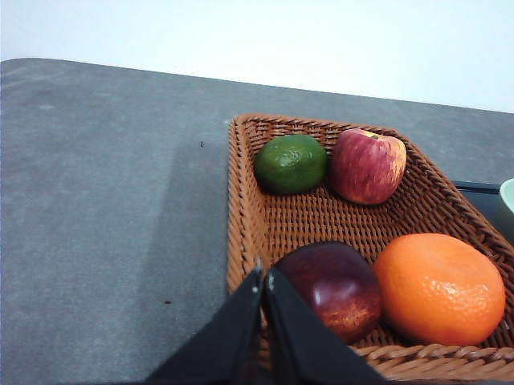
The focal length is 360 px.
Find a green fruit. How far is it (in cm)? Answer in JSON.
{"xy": [291, 164], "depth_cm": 33.5}
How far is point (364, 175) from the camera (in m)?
0.34
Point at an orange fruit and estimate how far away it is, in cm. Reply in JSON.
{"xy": [438, 287], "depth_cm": 20.8}
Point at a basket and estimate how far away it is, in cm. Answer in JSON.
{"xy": [322, 220], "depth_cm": 34.1}
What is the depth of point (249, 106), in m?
0.61
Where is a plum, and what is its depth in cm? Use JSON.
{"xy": [333, 289], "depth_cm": 19.4}
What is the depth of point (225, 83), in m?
0.69
